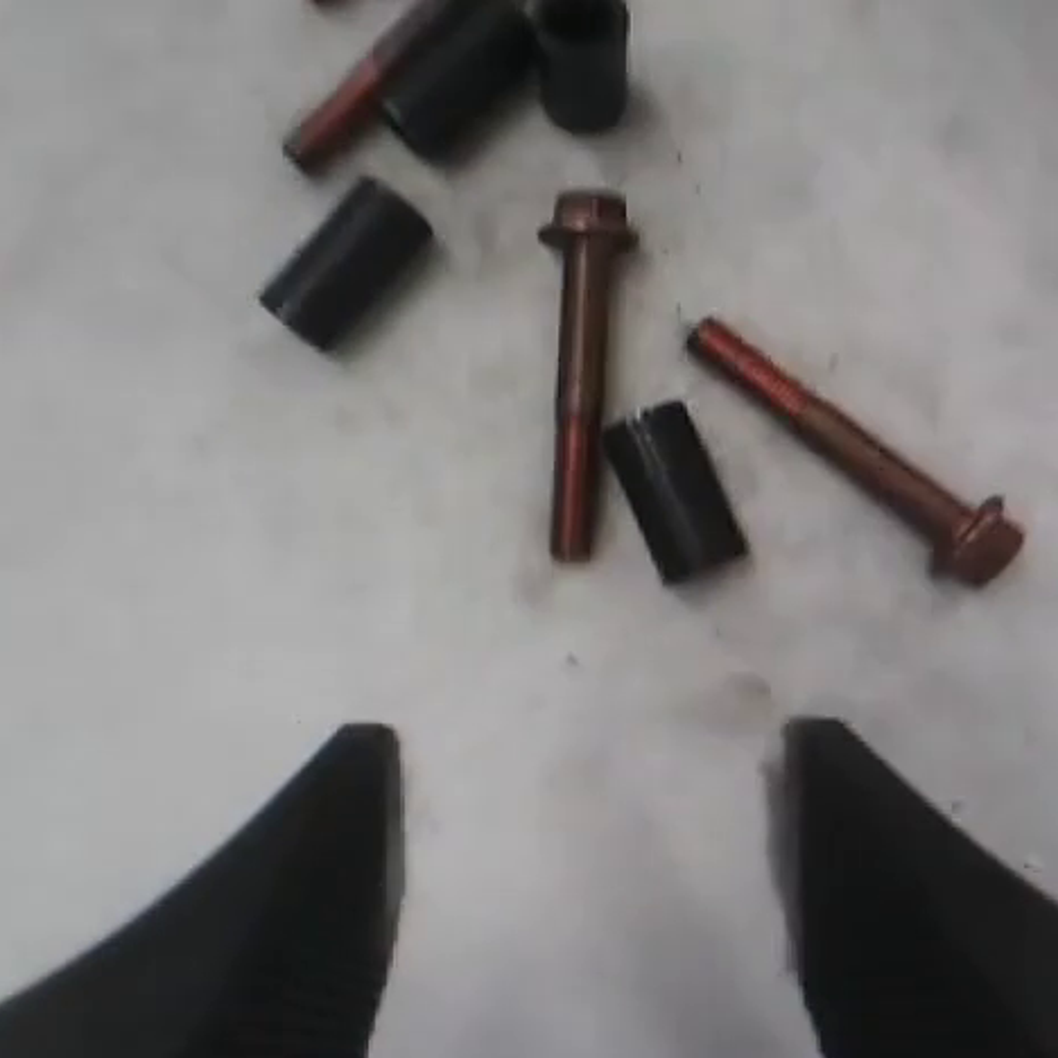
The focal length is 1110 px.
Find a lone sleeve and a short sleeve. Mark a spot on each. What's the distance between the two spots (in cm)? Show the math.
Lone sleeve: at (344, 263), depth ≈ 21.2 cm
Short sleeve: at (677, 487), depth ≈ 20.9 cm
Offset across the image ≈ 7.6 cm
Depth offset = 21.2 - 20.9 = 0.3 cm
Distance = √(offset across the image² + depth offset²) = √(7.6² + 0.3²) = 7.6 cm
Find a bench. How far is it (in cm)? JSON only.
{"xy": [91, 564], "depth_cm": 22.0}
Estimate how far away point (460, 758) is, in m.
0.21
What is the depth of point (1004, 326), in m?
0.23
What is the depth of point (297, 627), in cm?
21.8
